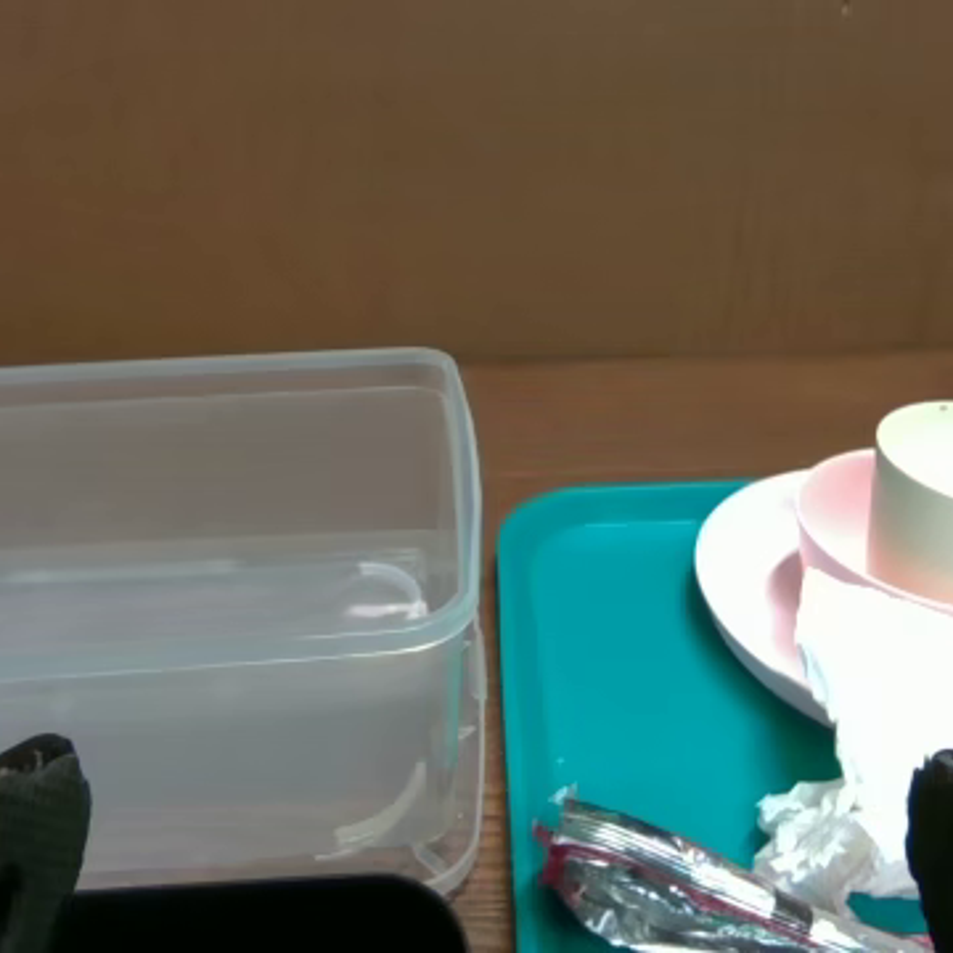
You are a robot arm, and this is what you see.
**Quick one: is the napkin at [927, 686] leftward of the tool tip?**
No.

**How far forward, along the gripper's axis, is the napkin at [927, 686] from the tips of the jaws in cm?**
~14.6 centimeters.

